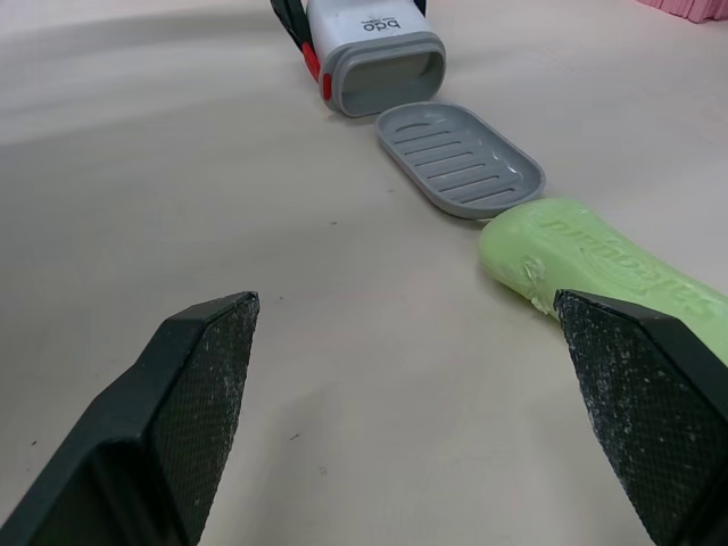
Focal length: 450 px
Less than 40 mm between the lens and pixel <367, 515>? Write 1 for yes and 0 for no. 0
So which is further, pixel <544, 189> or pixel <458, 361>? pixel <544, 189>
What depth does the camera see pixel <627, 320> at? 75 mm
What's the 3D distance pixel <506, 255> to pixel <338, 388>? 68 mm
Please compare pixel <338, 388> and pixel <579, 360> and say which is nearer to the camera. pixel <579, 360>
